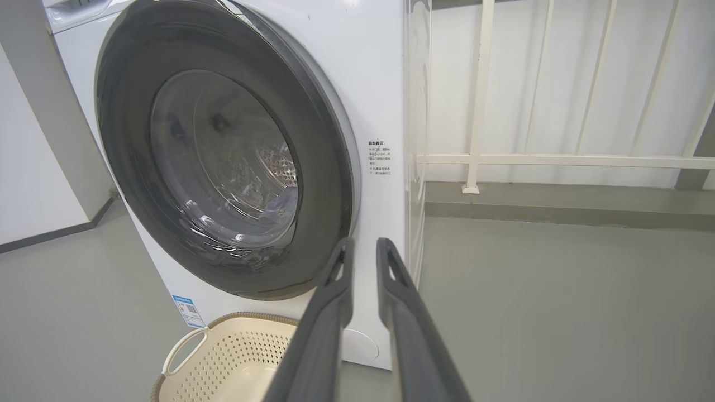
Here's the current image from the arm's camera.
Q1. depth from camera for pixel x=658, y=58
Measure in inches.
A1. 33.0

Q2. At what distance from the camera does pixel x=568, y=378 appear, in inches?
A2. 20.3

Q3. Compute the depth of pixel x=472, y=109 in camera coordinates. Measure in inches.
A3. 40.4

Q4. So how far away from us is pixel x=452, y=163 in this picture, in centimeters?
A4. 108.9

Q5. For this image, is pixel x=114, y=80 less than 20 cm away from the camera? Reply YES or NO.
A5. NO

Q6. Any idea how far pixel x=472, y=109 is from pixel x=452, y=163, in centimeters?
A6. 21.2

